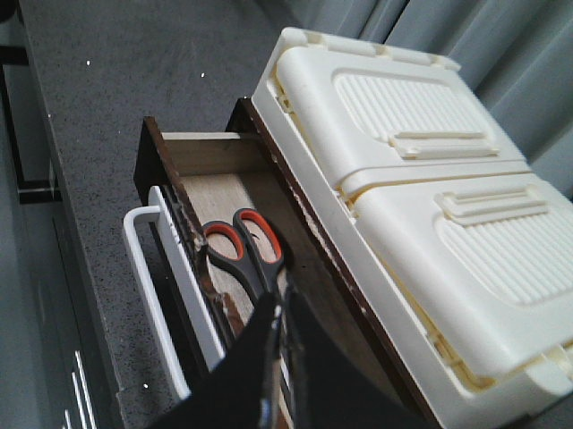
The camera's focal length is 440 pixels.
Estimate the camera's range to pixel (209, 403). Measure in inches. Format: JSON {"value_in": 2.7}
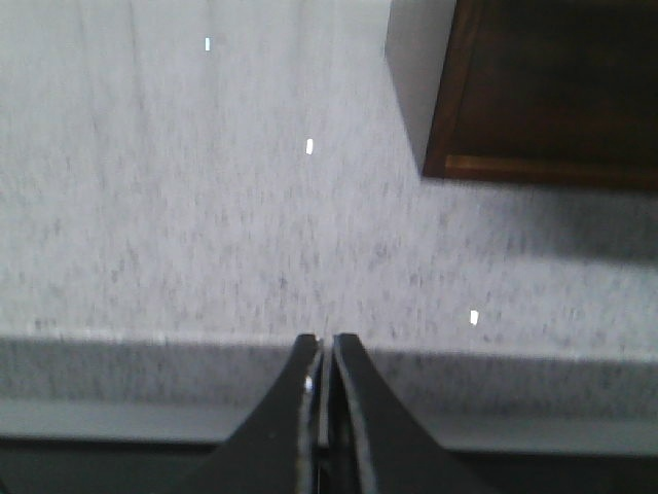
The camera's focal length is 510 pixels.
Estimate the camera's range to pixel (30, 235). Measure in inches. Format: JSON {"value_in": 8.6}
